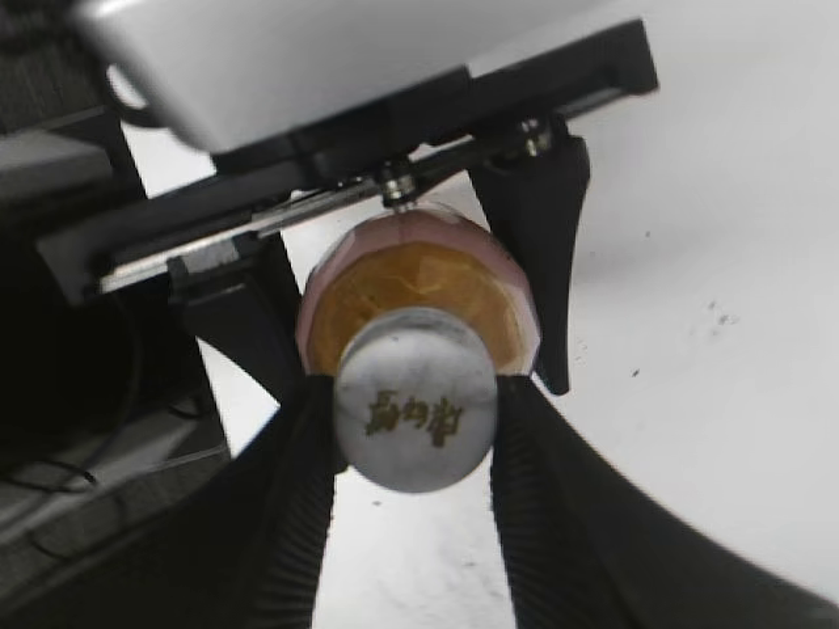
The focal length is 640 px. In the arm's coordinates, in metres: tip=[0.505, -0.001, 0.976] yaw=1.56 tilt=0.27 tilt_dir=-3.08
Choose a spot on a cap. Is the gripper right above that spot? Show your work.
Cap: pixel (413, 417)
Going straight down, the gripper lands at: (416, 424)
Gap right in the image ≈ 0.000 m
Gap up in the image ≈ 0.005 m
Image right, in the arm's axes = (cos(yaw), sin(yaw)) = (cos(1.56), sin(1.56)) = (0.011, 1.000)
Image up, in the arm's axes = (-sin(yaw), cos(yaw)) = (-1.000, 0.011)
Move = gap right × image right + gap up × image up = 0.000 × (0.011, 1.000) + 0.005 × (-1.000, 0.011) = (-0.005, 0.000) m
New position = tip + move = (0.505, -0.001) + (-0.005, 0.000) = (0.500, -0.001) m
Distance to move = √((-0.005)² + 0.000²) = 0.005 m
Lined up (within 0.02 m)? 0.005 < 0.02, so yes
